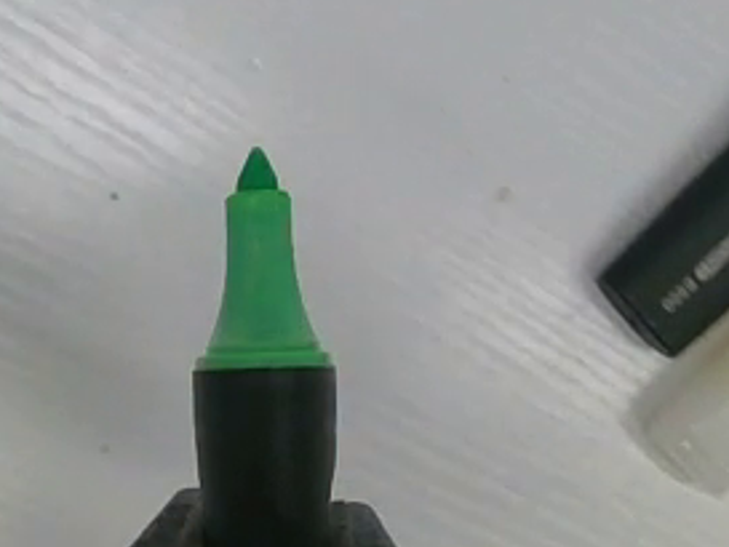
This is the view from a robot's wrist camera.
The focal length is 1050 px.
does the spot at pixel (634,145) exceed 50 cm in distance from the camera no
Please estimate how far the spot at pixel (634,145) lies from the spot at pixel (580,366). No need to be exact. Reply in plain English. I'd say 5 cm.
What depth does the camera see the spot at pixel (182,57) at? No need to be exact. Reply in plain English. It's roughly 20 cm from the lens.
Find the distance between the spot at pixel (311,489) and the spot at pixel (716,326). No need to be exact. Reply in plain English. Roughly 13 cm.
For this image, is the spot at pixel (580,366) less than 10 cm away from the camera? no
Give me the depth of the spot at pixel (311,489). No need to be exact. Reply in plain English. Somewhere near 12 cm.
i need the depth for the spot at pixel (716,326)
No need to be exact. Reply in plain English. Maybe 22 cm.
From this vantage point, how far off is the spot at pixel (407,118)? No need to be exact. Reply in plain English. Its depth is about 21 cm.
